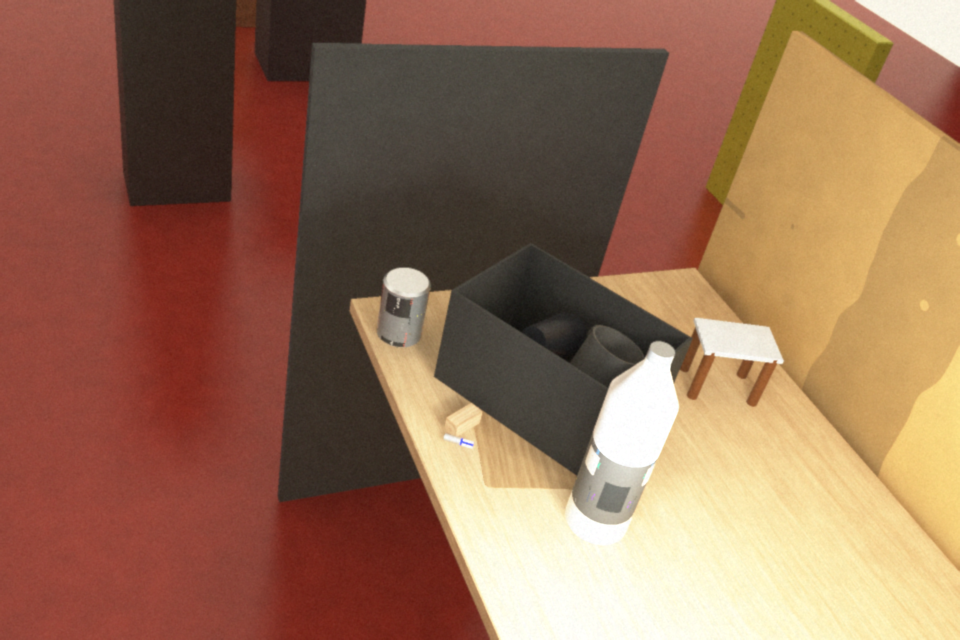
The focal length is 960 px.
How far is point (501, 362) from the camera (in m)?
1.383
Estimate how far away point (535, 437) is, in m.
1.403
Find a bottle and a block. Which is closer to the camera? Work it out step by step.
Bottle: at (623, 448), depth ≈ 118.2 cm
Block: at (463, 420), depth ≈ 139.4 cm
Compare the depths: 118.2 < 139.4
Closer to the camera: bottle
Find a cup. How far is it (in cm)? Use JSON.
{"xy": [558, 333], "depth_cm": 141.3}
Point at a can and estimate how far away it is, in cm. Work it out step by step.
Position in the image: (403, 307)
Edges: (396, 346), (409, 268)
Apparent size = √((409 - 396)² + (346 - 268)²) = 79 px
Real size ≈ 12.5 cm
Distance = focal length · real size / apparent size = 960 · 12.5 / 79 = 151.9 cm
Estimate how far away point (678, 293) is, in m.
1.798
